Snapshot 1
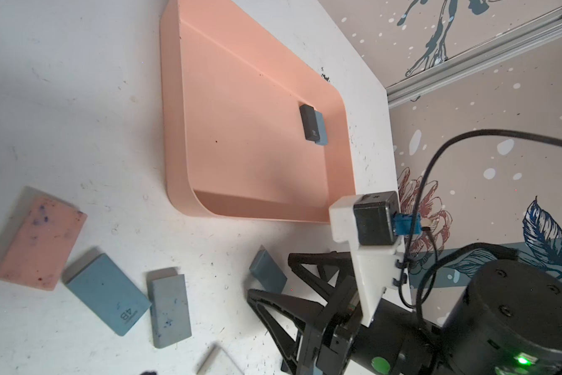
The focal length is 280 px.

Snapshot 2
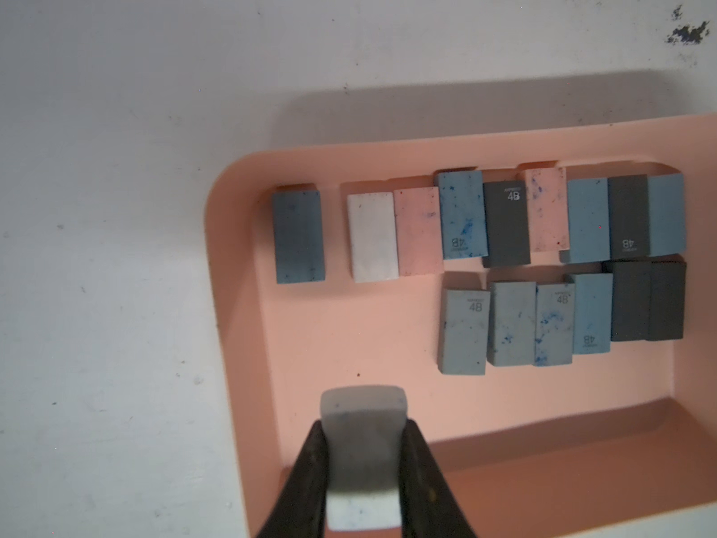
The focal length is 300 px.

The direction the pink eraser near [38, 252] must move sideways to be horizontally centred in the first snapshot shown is right.
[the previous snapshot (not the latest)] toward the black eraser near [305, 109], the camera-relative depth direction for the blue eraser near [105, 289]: farther
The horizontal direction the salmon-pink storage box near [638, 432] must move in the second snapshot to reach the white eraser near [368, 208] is left.
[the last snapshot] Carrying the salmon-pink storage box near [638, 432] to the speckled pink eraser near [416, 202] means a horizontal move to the left in the frame.
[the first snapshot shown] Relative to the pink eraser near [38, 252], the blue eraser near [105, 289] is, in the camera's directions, 0.8 inches right, 0.9 inches down and 0.9 inches forward.
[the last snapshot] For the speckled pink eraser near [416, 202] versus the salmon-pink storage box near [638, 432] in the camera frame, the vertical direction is up.
